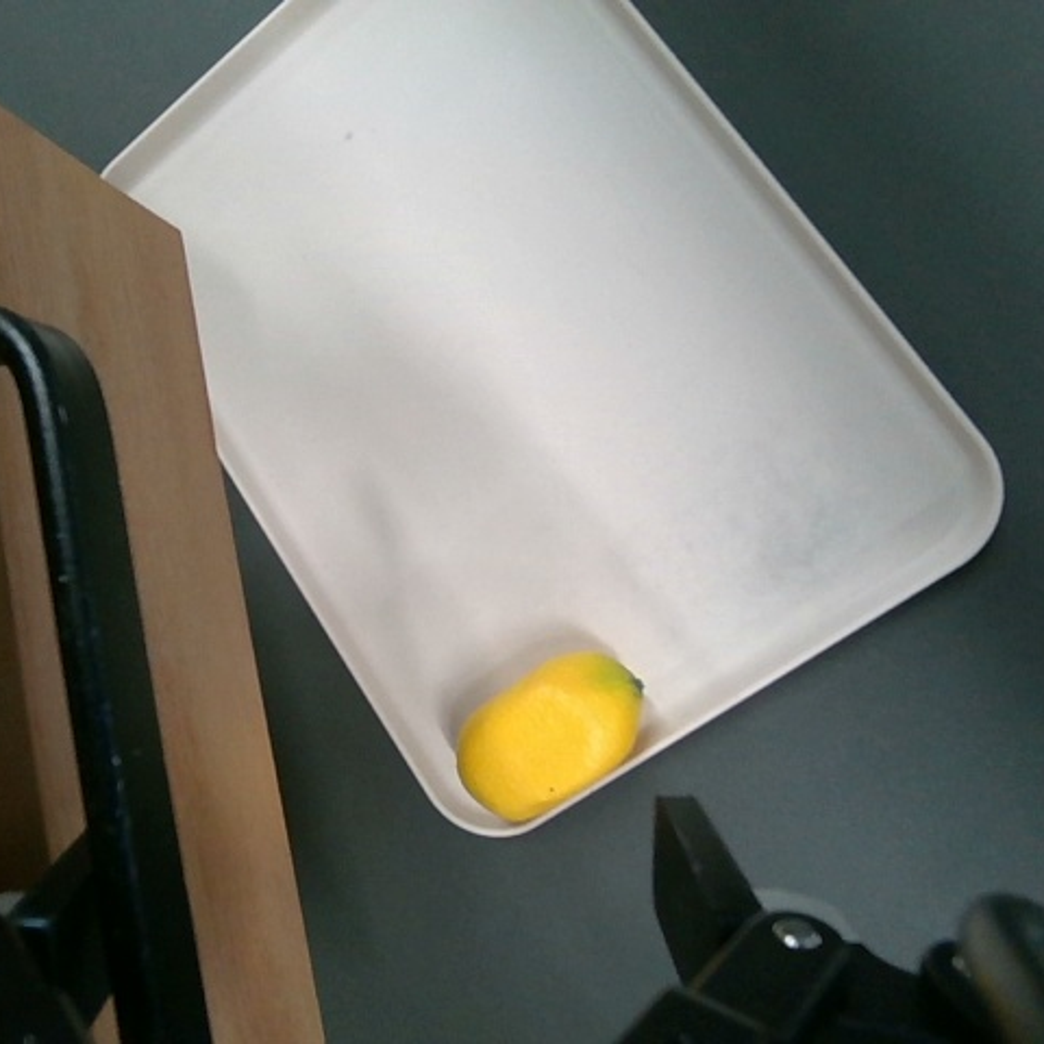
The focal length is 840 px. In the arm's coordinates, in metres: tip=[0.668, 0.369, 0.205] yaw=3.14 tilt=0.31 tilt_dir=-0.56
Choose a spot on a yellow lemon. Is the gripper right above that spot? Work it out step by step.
Yellow lemon: pixel (540, 740)
Going straight down, the gripper lands at: (555, 668)
Error right in the image ≈ -0.005 m
Error up in the image ≈ -0.027 m
Image right, in the arm's axes = (cos(yaw), sin(yaw)) = (cos(3.14), sin(3.14)) = (-1.000, 0.002)
Image up, in the arm's axes = (-sin(yaw), cos(yaw)) = (-0.002, -1.000)
Move = error right × image right + error up × image up = -0.005 × (-1.000, 0.002) + (-0.027) × (-0.002, -1.000) = (0.005, 0.027) m
New position = tip + move = (0.668, 0.369) + (0.005, 0.027) = (0.673, 0.396) m
Distance to move = √(0.005² + 0.027²) = 0.027 m
Lined up (within 0.02 m)? 0.027 ≥ 0.02, so no
